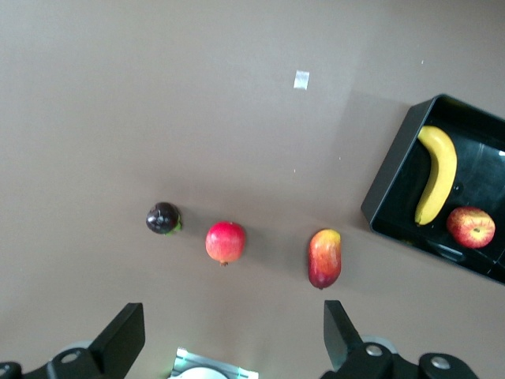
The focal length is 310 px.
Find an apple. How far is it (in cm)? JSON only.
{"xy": [470, 225], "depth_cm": 53.5}
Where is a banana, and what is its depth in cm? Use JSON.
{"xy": [434, 138], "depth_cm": 53.5}
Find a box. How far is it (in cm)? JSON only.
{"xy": [476, 132], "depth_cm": 56.2}
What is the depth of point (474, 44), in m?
0.531
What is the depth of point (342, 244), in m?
0.627
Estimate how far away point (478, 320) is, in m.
0.647
